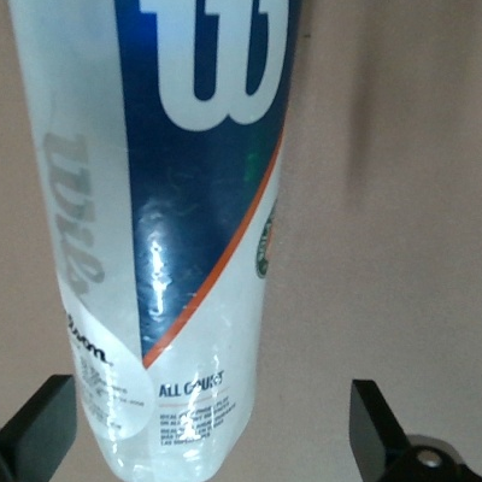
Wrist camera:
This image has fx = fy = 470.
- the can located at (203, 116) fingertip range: 10.6 centimeters.
